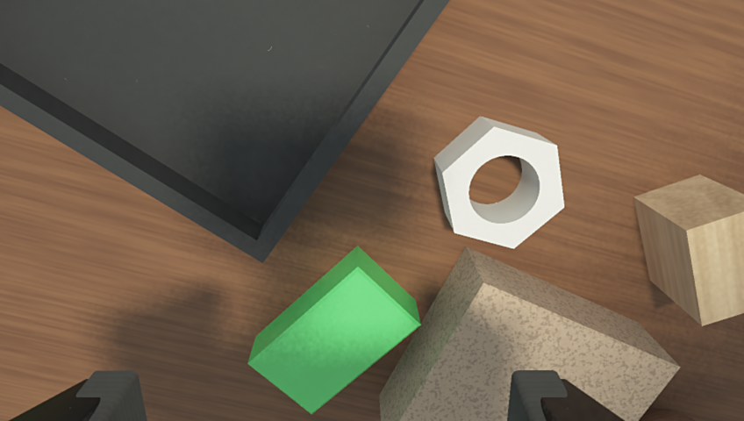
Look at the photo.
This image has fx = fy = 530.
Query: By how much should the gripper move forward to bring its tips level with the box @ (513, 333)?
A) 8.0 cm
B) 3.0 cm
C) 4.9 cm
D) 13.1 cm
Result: A)
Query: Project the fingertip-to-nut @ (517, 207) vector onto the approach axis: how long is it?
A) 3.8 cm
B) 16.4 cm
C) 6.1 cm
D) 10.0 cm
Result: D)
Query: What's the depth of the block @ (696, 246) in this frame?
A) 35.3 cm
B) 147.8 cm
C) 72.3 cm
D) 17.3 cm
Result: D)
